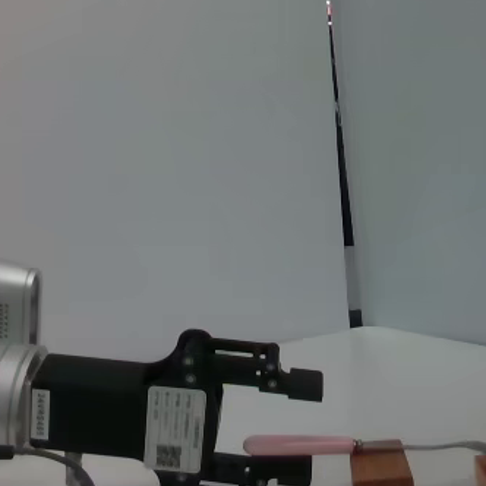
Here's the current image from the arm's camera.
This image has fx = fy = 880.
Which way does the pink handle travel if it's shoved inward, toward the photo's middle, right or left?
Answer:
left
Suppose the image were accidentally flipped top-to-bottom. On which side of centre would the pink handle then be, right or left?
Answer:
right
